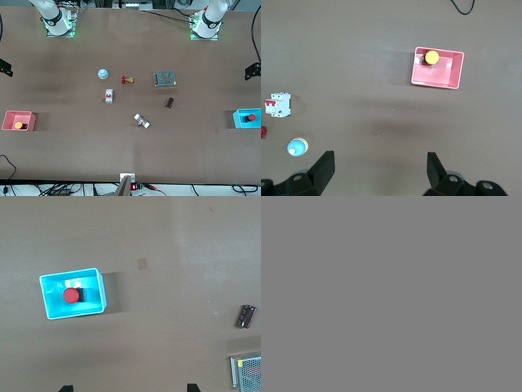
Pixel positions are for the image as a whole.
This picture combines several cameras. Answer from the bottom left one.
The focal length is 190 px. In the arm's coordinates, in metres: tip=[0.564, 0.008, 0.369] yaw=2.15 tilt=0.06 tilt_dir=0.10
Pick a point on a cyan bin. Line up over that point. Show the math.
Cyan bin: pixel (102, 292)
Going straight down, the gripper lands at: (144, 318)
Error right in the picture: about -0.102 m
Error up in the picture: about 0.079 m
Picture right, in the arm's axes = (cos(yaw), sin(yaw)) = (cos(2.15), sin(2.15)) = (-0.547, 0.837)
Picture up, in the arm's axes = (-sin(yaw), cos(yaw)) = (-0.837, -0.547)
Move = error right * picture right + error up * picture up = -0.102 * (-0.547, 0.837) + 0.079 * (-0.837, -0.547) = (-0.010, -0.129) m
Goal = tip + move = (0.564, 0.008) + (-0.010, -0.129) = (0.554, -0.121) m
Length of the move = sqrt((-0.010)^2 + (-0.129)^2) = 0.129 m
Lined up before the move (within 0.02 m)? 0.129 >= 0.02, so no
